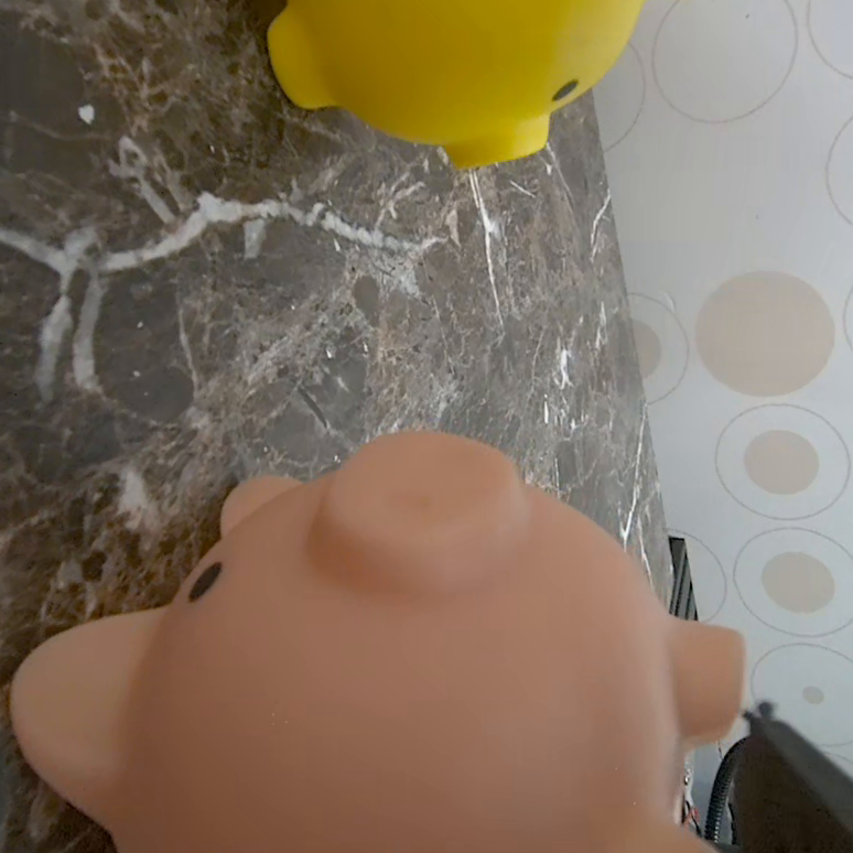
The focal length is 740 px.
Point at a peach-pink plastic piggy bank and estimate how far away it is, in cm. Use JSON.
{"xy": [371, 748], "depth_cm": 9.3}
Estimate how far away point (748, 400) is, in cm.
65.7
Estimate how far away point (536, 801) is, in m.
0.09
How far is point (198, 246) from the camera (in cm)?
18.2
